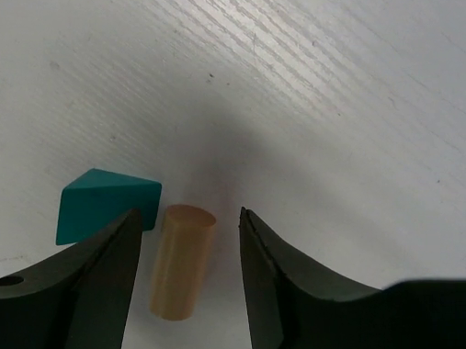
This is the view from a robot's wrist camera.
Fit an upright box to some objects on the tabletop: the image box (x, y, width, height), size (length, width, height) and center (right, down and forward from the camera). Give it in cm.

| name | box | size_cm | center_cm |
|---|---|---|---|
| wooden cylinder | [150, 205, 66, 116] | [5.2, 2.3, 2.3] | [-2.4, 4.0, 17.0] |

